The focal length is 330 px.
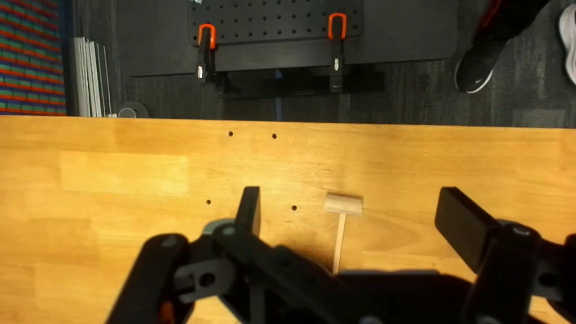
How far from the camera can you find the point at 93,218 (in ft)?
2.14

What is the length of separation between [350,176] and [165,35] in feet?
1.37

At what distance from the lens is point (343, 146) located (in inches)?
22.18

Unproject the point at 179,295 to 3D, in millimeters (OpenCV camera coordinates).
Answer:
(-34, 42, 104)

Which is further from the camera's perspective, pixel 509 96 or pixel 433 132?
pixel 509 96

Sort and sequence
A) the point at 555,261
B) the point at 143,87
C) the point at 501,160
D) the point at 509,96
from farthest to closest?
the point at 143,87, the point at 509,96, the point at 501,160, the point at 555,261

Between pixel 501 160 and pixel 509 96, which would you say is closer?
pixel 501 160

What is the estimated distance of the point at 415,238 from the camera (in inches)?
21.82

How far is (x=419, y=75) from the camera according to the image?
4.237ft

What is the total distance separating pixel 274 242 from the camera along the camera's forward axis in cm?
59.4

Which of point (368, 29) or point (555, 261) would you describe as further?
point (368, 29)

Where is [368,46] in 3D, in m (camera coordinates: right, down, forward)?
(0.133, -0.197, 0.553)

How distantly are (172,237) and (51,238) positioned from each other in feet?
2.40

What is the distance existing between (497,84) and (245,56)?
3.587 feet

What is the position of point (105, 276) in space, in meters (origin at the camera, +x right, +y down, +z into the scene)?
(-0.366, 0.226, 0.659)

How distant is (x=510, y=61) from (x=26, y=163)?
1520 mm

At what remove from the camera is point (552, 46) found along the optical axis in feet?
3.95

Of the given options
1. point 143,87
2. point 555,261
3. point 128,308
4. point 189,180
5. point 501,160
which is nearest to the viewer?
point 128,308

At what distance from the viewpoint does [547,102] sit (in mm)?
1219

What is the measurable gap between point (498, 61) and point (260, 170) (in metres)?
1.13

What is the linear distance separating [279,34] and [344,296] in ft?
1.84

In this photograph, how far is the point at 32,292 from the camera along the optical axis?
27.17 inches

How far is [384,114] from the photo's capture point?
132.2 centimetres
